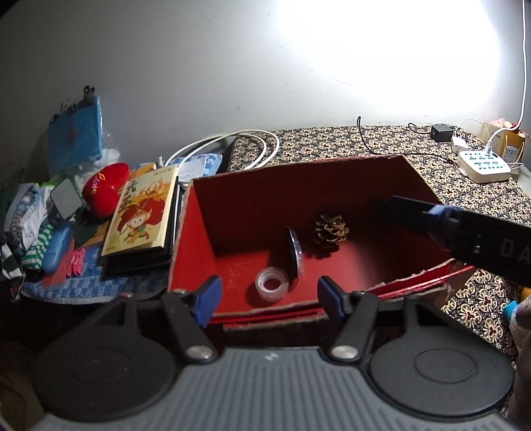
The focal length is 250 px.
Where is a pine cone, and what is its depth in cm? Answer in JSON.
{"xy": [331, 230], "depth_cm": 32.3}
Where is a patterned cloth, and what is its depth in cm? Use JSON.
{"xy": [465, 186], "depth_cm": 41.4}
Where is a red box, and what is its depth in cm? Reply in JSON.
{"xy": [212, 232], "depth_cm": 34.3}
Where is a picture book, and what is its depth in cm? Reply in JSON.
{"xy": [141, 212], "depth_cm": 40.7}
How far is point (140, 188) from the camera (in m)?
0.455
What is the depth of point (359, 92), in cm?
56.4
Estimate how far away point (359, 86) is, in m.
0.551
